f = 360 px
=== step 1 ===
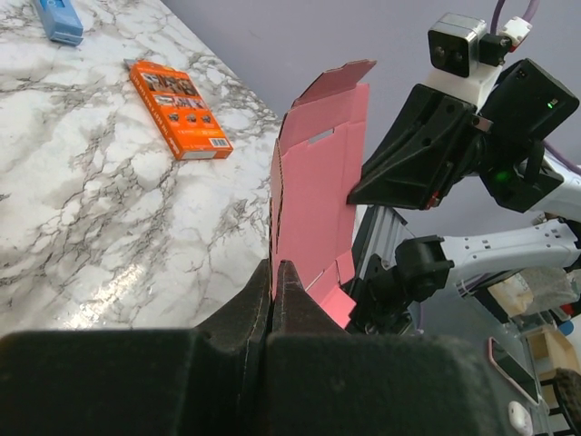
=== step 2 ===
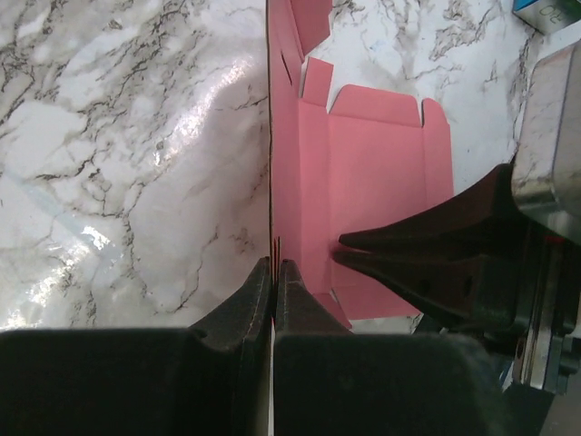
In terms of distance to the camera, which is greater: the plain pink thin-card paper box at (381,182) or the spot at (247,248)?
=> My answer is the plain pink thin-card paper box at (381,182).
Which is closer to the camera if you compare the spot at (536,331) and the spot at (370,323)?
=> the spot at (536,331)
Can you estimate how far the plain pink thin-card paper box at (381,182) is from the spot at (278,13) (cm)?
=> My estimate is 12.9 centimeters.
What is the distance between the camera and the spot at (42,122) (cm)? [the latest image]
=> I'd estimate 18.0 centimeters.
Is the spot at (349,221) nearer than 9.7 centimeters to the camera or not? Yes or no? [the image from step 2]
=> No
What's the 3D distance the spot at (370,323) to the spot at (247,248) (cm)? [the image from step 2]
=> They're about 10.1 centimeters apart.
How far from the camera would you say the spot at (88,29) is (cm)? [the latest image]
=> It's roughly 19.0 centimeters from the lens.
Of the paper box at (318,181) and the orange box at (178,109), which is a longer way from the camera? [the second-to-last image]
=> The orange box is further.
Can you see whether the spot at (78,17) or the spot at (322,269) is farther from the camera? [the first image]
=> I'd go with the spot at (78,17).
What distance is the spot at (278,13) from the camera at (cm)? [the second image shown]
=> Maybe 16.7 centimeters.
